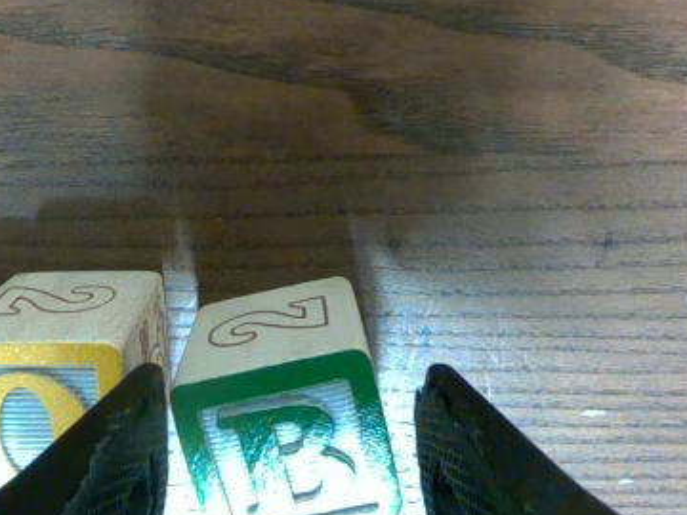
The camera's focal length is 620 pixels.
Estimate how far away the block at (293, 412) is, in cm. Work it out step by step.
Actual size ≈ 2.9 cm
Edges: (180, 437), (378, 394)
Apparent size = √((378 − 180)² + (437 − 394)²) = 203 px
Depth = focal length × actual size ÷ apparent size = 620 × 2.9 ÷ 203 = 8.9 cm
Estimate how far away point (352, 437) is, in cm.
8.7
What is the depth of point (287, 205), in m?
0.115
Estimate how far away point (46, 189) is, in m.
0.115
